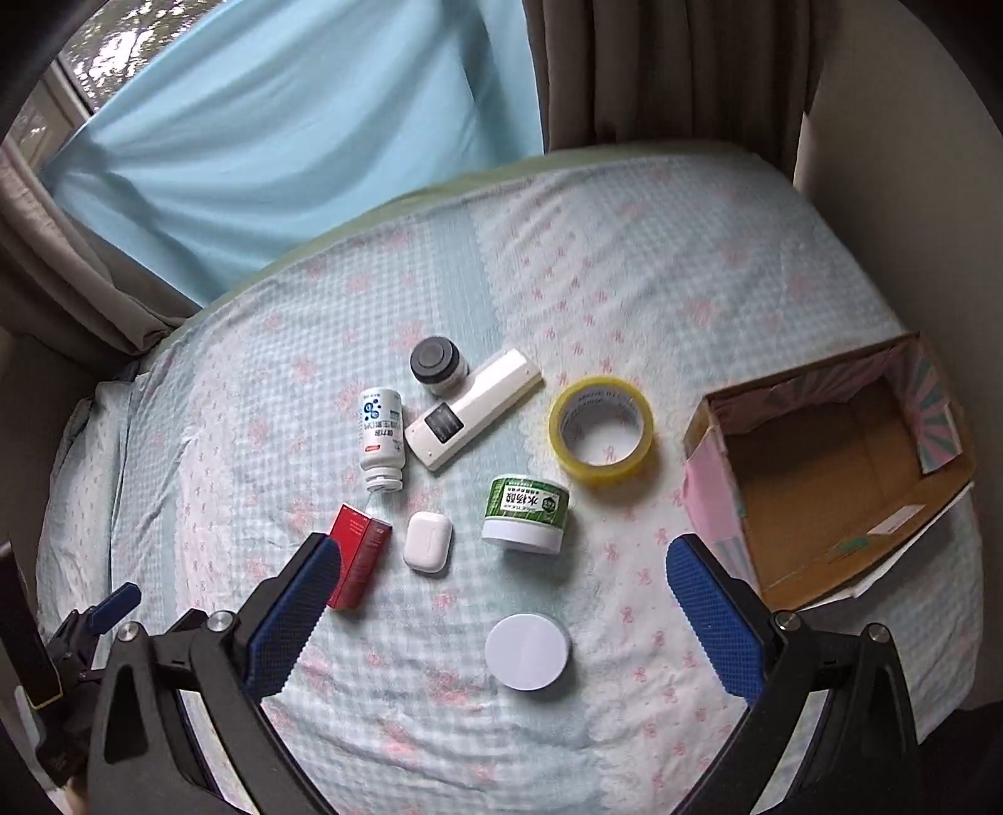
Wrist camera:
Operator: In the image, going from the earbud case at column 429, row 540 to the dark-lidded jar, is the direction up or down?
Robot: Up.
Operator: Along the camera's axes, how far is it from the red box at column 357, row 558 to the green tub at column 526, row 513 in each of left/right, up/down and forward/back? Measure in mm.
Robot: Right by 160 millimetres; up by 60 millimetres; back by 49 millimetres.
Operator: Is the white bottle too big across to fit between gripper fingers set to 70 millimetres? Write 1 for yes and 0 for no.
Robot: 0
Operator: Which direction, right or left, would a robot push the dark-lidded jar to get it to the tape roll?
Robot: Right.
